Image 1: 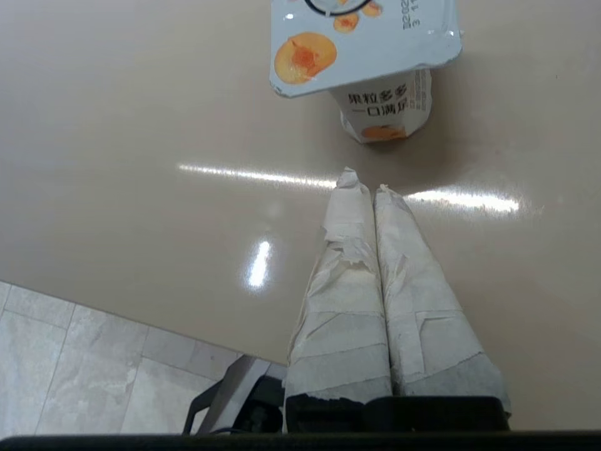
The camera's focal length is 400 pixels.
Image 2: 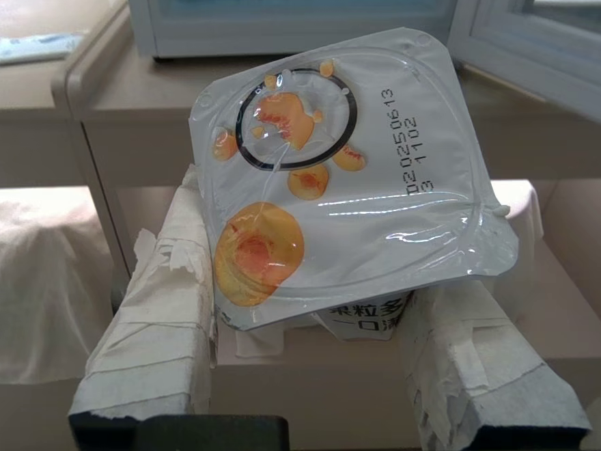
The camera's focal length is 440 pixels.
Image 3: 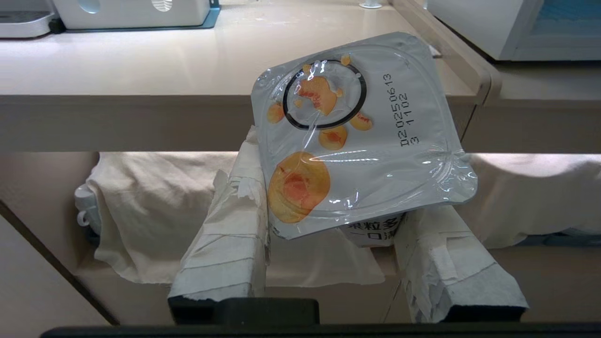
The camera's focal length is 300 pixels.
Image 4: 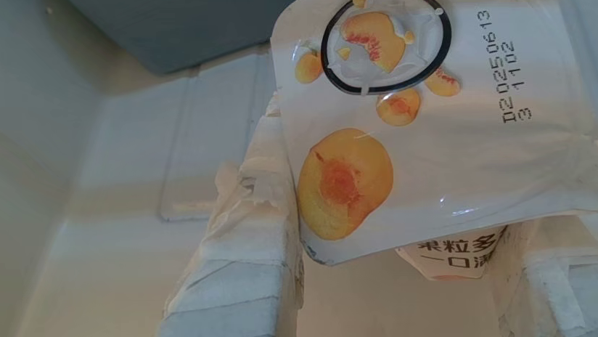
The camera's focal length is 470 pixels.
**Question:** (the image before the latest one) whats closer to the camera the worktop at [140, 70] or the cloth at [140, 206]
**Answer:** the worktop

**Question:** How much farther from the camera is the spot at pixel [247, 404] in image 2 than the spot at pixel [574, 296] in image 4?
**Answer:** 0.775 m

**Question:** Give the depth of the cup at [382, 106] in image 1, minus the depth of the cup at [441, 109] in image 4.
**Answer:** 0.050 m

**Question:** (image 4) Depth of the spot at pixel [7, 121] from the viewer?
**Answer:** 0.234 m

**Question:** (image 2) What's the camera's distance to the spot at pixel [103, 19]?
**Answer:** 0.544 m

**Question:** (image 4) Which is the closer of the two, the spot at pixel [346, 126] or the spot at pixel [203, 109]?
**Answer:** the spot at pixel [346, 126]

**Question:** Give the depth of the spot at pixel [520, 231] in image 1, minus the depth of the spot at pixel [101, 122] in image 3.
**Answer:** -0.290 m

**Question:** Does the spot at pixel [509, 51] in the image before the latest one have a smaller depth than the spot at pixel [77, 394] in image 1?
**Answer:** yes

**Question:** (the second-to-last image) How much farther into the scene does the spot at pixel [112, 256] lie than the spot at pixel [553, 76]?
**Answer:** 0.282 m

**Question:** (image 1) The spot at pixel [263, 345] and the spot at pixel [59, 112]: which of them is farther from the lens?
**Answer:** the spot at pixel [59, 112]

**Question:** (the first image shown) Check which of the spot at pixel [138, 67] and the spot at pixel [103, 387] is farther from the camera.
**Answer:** the spot at pixel [103, 387]

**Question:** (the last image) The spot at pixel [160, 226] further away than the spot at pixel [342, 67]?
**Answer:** yes

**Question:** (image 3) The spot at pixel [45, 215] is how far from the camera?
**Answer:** 0.651 m

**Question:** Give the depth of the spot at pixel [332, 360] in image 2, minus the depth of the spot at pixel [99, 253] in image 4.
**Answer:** 0.540 m

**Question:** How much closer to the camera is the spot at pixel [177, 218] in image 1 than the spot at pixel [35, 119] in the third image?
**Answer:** 0.223 m

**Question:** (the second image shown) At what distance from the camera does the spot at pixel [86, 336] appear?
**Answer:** 0.725 m

